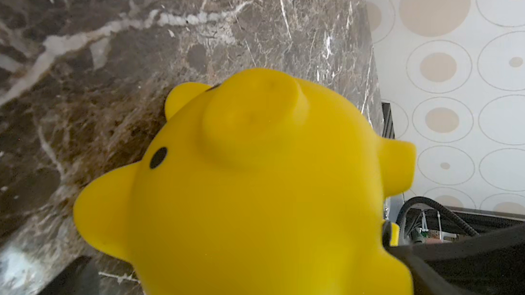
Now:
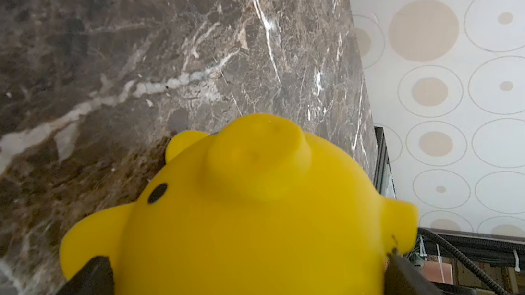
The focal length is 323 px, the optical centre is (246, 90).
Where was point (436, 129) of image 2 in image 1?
[443, 105]
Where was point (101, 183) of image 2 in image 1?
[129, 97]
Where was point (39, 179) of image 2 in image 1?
[77, 82]
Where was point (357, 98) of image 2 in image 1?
[365, 69]
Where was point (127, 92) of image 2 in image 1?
[152, 19]
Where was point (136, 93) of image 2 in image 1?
[159, 22]
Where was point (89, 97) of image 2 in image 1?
[119, 17]
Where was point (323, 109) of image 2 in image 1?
[332, 73]
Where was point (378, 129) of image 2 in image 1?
[385, 105]
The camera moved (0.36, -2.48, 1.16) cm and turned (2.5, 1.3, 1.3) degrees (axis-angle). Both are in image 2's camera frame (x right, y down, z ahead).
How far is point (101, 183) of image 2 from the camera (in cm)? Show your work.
In image 1: (129, 97)
Lens distortion: small, but non-square pixels can throw off triangulation
Depth by eye ≈ 12.9 cm
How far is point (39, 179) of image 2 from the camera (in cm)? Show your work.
In image 1: (77, 82)
Lens distortion: small
Without the rotation = (77, 82) rotated by (-2.5, -1.3, -1.3) degrees = (68, 100)
Shift in y = 100 - 179 = -79 px
Pixels from centre = 100 - 90 = 10 px
Depth = (focal length * move down - pixels from centre * move ahead) / shift = (323 * (-2.48) - 10 * 1.16) / (-79) = (-801.04 - 11.6) / (-79) = -812.64 / (-79) = 10.3 cm
